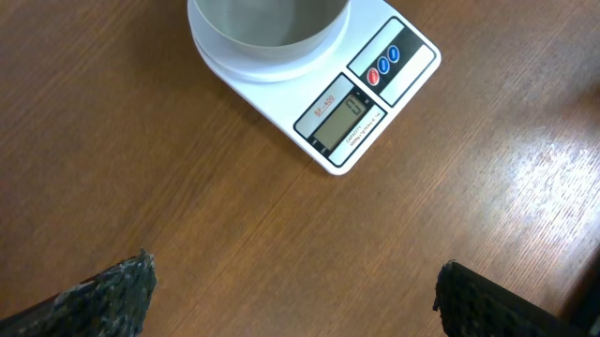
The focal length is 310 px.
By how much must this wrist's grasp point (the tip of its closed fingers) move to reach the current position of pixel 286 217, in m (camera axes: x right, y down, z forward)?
(-0.012, 0.010, 0.183)

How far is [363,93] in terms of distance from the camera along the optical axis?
10.76 inches

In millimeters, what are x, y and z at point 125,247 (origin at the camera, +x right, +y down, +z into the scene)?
(-161, 72, 278)

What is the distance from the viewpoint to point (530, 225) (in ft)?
0.892

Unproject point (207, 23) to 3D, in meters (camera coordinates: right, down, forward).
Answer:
(-0.066, -0.104, 0.216)

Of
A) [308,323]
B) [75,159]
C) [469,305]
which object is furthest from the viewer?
[75,159]

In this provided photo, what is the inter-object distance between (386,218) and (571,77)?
22.7cm

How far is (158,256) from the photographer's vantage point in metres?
0.275

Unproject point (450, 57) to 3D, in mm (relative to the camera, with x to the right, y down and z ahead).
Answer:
(147, -110, 296)

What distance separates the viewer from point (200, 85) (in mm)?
299

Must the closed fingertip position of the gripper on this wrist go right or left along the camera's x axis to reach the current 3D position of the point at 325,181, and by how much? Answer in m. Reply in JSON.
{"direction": "right", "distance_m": 0.024}

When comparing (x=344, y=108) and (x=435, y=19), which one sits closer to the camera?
(x=344, y=108)

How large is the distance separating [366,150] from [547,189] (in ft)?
0.554

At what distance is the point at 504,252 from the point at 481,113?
0.423ft

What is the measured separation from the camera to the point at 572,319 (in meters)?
0.260

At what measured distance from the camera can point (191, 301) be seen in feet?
0.883

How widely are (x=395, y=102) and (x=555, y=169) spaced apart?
0.162 metres

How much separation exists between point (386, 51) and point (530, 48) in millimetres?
149

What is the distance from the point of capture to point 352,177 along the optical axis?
282 mm

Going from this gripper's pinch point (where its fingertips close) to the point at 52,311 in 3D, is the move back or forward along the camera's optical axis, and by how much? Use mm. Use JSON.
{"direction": "back", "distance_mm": 34}

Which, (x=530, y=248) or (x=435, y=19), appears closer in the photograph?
(x=530, y=248)

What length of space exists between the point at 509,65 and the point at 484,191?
12.7 cm

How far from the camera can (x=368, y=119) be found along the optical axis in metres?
0.272

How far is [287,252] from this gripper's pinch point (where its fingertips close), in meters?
0.183

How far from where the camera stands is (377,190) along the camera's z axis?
0.280 metres

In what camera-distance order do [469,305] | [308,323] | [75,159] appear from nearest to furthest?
[469,305] < [308,323] < [75,159]
